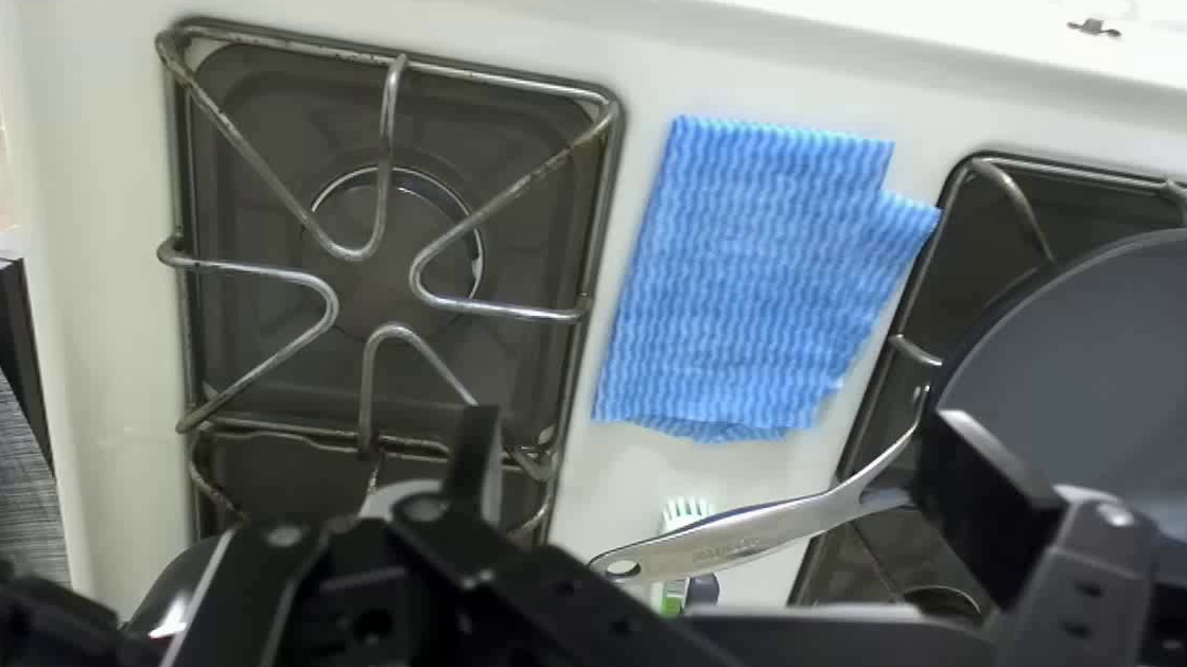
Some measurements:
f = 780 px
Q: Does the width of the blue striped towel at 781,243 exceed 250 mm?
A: No
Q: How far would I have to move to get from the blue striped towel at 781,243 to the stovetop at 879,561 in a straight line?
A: 237 mm
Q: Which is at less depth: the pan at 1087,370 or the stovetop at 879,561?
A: The pan
